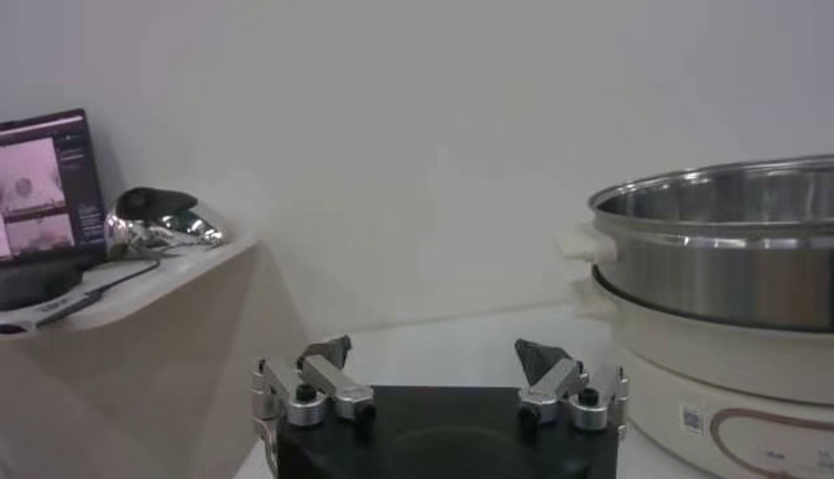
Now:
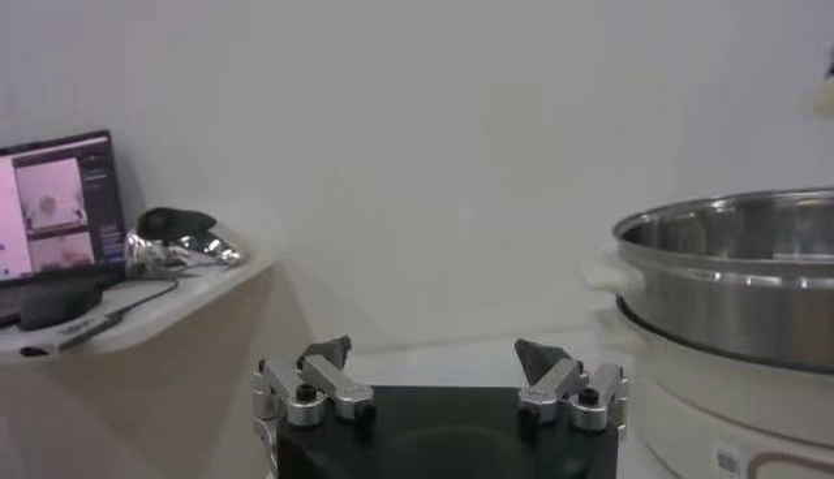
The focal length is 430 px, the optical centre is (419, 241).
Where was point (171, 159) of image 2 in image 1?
[150, 138]
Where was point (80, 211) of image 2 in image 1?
[57, 192]
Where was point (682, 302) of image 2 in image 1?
[651, 268]
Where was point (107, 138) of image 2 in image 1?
[82, 117]
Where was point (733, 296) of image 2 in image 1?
[701, 259]
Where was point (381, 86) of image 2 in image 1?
[361, 62]
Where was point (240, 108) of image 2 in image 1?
[219, 86]
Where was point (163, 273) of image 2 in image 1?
[145, 254]
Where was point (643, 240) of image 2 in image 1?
[618, 210]
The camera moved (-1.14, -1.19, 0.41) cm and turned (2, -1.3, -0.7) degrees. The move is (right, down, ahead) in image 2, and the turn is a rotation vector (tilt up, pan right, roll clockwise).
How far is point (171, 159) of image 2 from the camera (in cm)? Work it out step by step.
Match in image 1: (150, 138)
Lens distortion: small
Corrected for the turn = (150, 138) rotated by (-2, 1.3, 0.7) degrees = (167, 152)
Disparity in y = 152 − 159 = -7 px, too small to triangulate
Depth by eye ≈ 71.4 cm
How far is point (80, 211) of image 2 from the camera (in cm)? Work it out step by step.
Match in image 1: (57, 192)
Lens distortion: small
Corrected for the turn = (57, 192) rotated by (-2, 1.3, 0.7) degrees = (75, 204)
Disparity in y = 204 − 211 = -7 px, too small to triangulate
Depth by eye ≈ 71.4 cm
